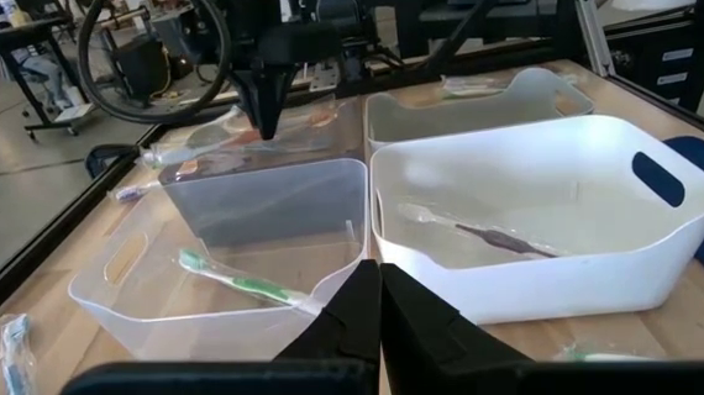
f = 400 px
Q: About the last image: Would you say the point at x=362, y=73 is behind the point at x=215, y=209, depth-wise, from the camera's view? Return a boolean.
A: True
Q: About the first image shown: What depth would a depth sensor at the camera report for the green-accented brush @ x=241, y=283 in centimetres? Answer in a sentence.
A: The z-distance from the camera to the green-accented brush @ x=241, y=283 is 33.2 centimeters.
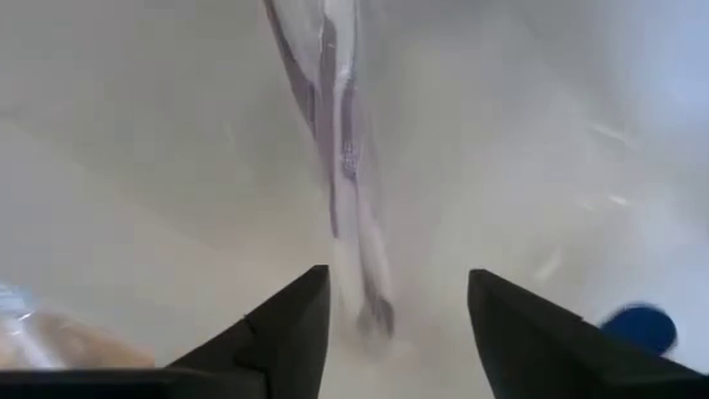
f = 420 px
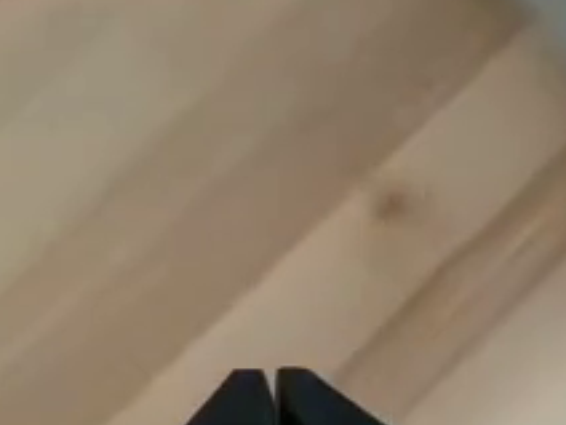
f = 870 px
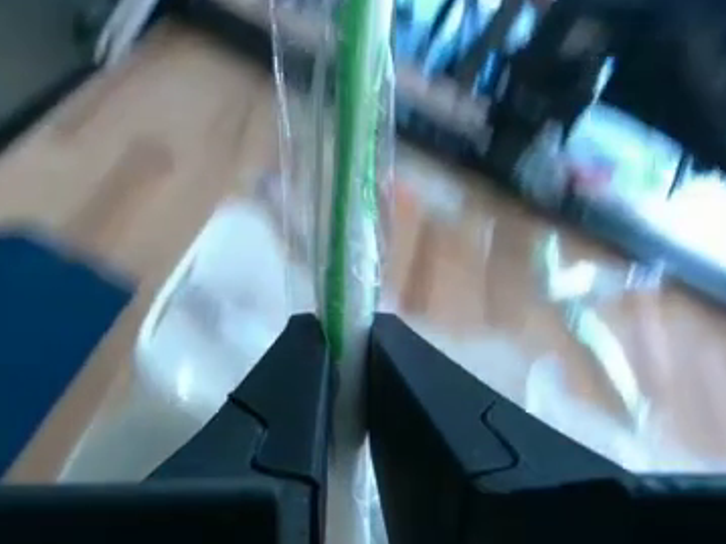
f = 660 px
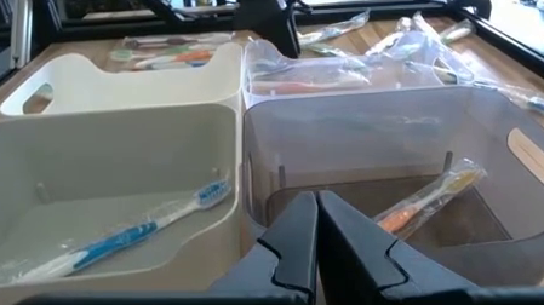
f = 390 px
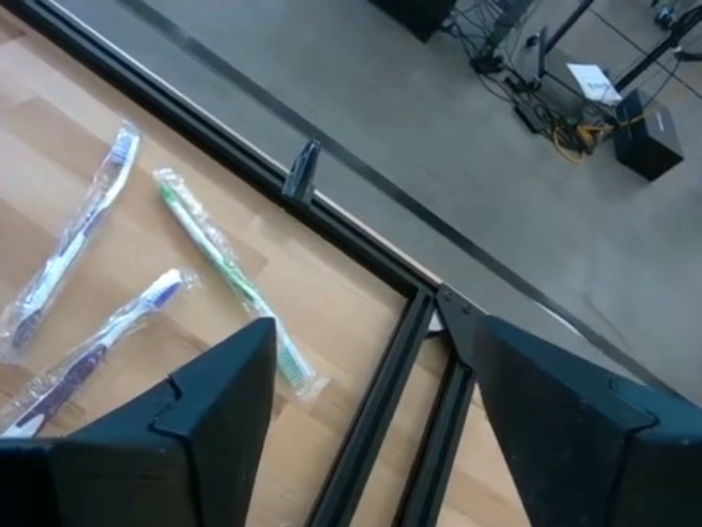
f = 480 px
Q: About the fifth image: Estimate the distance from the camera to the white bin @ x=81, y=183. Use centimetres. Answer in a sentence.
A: The camera sees the white bin @ x=81, y=183 at a depth of 33.4 centimeters.
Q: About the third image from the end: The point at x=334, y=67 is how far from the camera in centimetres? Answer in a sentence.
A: In camera coordinates, the point at x=334, y=67 has a depth of 10.0 centimeters.
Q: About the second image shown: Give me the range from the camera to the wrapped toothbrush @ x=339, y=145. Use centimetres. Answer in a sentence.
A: The depth of the wrapped toothbrush @ x=339, y=145 is 13.3 centimeters.
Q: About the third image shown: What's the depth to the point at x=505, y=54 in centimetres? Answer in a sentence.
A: The point at x=505, y=54 lies at roughly 22.4 centimeters from the camera.
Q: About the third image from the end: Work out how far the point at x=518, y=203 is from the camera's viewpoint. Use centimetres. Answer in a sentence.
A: The depth of the point at x=518, y=203 is 70.7 centimeters.
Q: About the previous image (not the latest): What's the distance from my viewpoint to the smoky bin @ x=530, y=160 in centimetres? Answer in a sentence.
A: Looking through the camera, the smoky bin @ x=530, y=160 is about 27.8 centimeters away.
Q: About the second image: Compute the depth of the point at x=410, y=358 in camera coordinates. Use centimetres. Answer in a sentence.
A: The point at x=410, y=358 appears at a camera distance of 16.1 centimeters.
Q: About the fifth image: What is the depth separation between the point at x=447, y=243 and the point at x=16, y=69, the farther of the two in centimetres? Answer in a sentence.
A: The point at x=16, y=69 sits deeper in the scene than the point at x=447, y=243, by 33.7 centimeters.
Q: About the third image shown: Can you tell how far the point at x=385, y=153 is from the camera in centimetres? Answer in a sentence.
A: Judging by eye, the point at x=385, y=153 is 22.1 centimeters from the camera.
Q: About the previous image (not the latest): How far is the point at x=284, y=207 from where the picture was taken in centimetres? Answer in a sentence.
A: The range from the camera to the point at x=284, y=207 is 32.3 centimeters.
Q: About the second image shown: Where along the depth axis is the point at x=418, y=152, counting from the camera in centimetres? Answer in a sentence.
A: Seen from the camera, the point at x=418, y=152 lies at a depth of 13.9 centimeters.
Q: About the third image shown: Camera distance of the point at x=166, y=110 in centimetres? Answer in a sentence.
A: Measured from the camera, the point at x=166, y=110 is 20.5 centimeters away.
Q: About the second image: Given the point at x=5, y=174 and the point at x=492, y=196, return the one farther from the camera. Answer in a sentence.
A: When the point at x=5, y=174 and the point at x=492, y=196 are compared by camera distance, the farther is the point at x=492, y=196.
